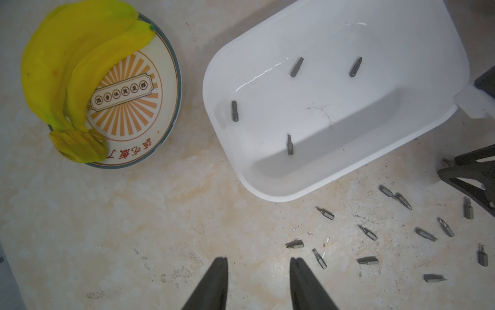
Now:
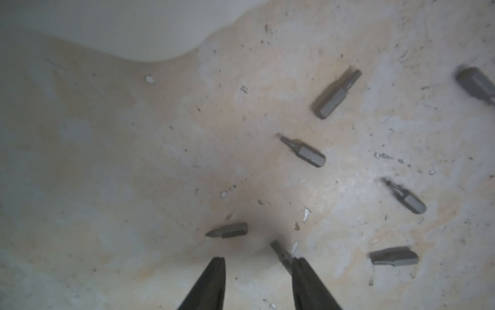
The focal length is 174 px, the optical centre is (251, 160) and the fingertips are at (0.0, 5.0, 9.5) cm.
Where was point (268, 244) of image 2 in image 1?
[312, 252]
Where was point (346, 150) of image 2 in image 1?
[342, 213]
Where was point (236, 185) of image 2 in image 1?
[299, 226]
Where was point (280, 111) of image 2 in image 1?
[316, 198]
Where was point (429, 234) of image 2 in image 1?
[383, 251]
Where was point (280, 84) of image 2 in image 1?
[316, 190]
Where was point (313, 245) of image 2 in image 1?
[331, 254]
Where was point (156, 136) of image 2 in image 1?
[270, 206]
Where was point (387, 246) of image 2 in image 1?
[365, 256]
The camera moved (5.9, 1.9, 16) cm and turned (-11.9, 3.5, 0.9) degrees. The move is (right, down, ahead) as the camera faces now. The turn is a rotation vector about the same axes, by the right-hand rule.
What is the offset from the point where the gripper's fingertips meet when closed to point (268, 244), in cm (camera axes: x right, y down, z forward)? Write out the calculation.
In image 1: (312, 252)
Lens distortion: small, but non-square pixels can throw off triangulation
Depth by eye ≈ 10.1 cm
Right of the camera ≈ 1.0 cm
Down from the camera ≈ 4.6 cm
From the fingertips = (right, down, depth) − fingertips = (1.0, 4.6, 10.1) − (0.0, 5.0, 9.5) = (1.0, -0.4, 0.6) cm
Is that point where the fingertips would close? maybe
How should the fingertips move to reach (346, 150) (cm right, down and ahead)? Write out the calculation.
In image 1: (342, 213)
Lens distortion: small, but non-square pixels can throw off triangulation
Depth by eye ≈ 8.8 cm
Right of the camera = (x − centre x) × depth / focal length = (346 − 251) × 8.8 / 174 = 4.8 cm
Down from the camera = (y − centre y) × depth / focal length = (150 − 160) × 8.8 / 174 = -0.5 cm
From the fingertips = (right, down, depth) − fingertips = (4.8, -0.5, 8.8) − (0.0, 5.0, 9.5) = (4.8, -5.5, -0.7) cm
Is that point where the fingertips would close? no
